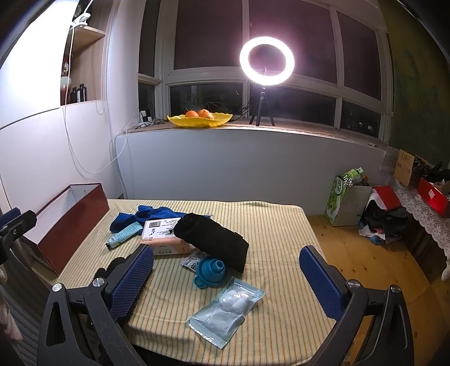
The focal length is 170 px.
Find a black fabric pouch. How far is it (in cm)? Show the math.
Pixel: (216, 241)
Edges: (180, 219), (246, 258)
Size in the image = sqrt((246 - 180)**2 + (258 - 219)**2) = 77 px
Actual size ~ 15.2 cm
Depth = focal length * actual size / size in the image = 170 * 15.2 / 77 = 33.6 cm
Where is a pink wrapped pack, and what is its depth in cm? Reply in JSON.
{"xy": [166, 239], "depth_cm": 33.2}
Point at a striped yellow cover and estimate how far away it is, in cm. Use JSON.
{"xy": [276, 248], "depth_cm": 37.8}
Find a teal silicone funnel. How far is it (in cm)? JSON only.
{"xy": [209, 270], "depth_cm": 28.4}
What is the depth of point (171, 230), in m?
0.35
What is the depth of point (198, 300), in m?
0.26
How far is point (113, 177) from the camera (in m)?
0.75
